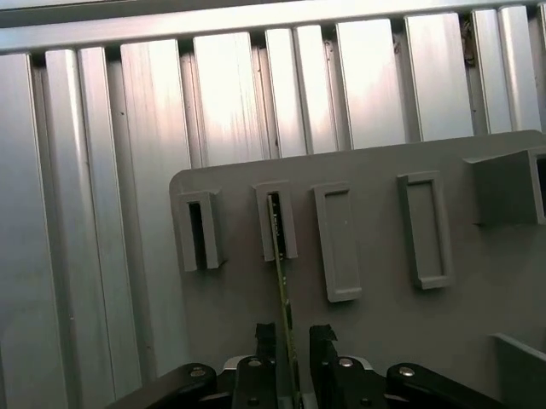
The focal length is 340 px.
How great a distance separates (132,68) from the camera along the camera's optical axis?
18.4 centimetres

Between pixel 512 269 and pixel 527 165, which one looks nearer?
pixel 527 165

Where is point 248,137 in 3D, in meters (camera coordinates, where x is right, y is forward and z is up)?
(-0.012, 0.185, 0.039)

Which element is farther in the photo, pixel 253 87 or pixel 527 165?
pixel 253 87

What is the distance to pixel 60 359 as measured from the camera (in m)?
0.177

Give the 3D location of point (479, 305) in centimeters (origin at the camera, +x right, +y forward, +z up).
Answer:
(11.1, 17.9, -5.1)

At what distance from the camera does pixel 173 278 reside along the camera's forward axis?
0.181 meters

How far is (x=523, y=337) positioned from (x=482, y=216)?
70 millimetres

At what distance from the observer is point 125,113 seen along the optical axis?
0.185 m

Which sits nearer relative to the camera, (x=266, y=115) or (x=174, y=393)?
(x=174, y=393)

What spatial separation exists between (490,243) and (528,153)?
57 mm

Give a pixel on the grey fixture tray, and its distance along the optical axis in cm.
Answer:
(375, 342), 17.7 cm

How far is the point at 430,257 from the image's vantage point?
170mm

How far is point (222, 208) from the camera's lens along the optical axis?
17.4 centimetres

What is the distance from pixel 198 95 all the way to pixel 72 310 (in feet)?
0.444

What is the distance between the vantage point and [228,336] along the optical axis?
174mm

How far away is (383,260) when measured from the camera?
0.177m

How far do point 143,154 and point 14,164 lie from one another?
69 mm
